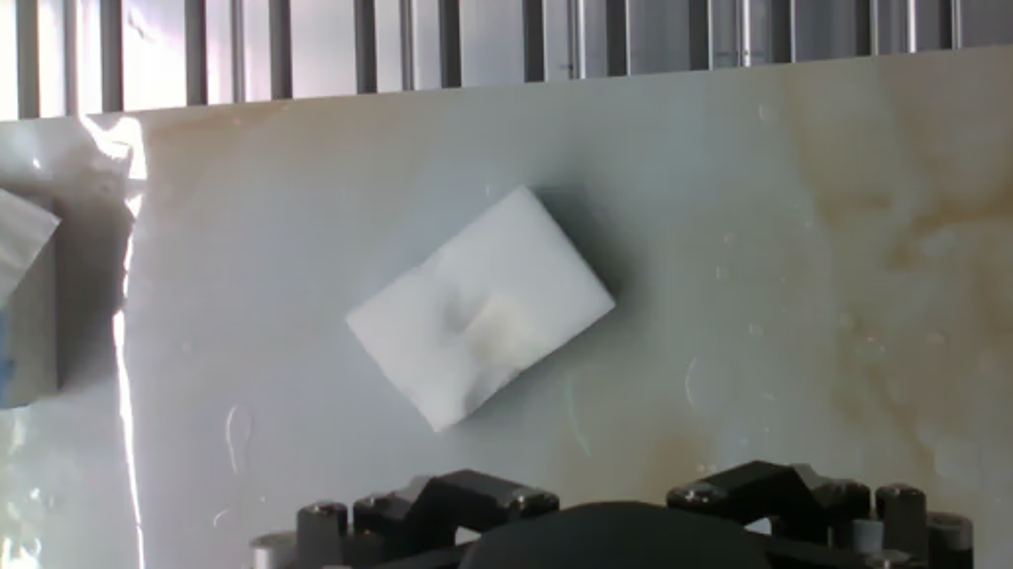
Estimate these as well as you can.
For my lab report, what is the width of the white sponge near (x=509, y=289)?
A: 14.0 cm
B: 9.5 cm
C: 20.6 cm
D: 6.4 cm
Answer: D
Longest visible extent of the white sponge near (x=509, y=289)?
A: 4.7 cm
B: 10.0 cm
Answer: B
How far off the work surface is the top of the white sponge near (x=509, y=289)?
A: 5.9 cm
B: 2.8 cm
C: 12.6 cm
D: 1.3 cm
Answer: B
